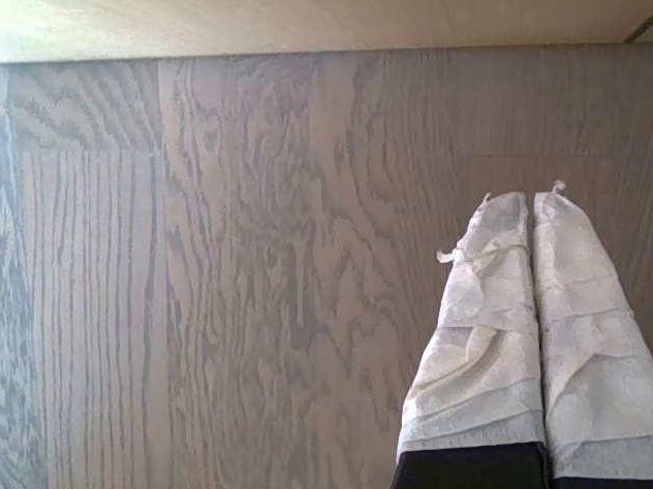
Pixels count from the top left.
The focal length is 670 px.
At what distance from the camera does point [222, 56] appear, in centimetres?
58.0
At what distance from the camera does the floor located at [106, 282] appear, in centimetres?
63.0
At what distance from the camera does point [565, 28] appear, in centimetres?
44.3
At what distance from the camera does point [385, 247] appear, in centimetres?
57.0
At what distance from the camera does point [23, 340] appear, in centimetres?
65.7
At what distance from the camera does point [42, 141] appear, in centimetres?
62.7
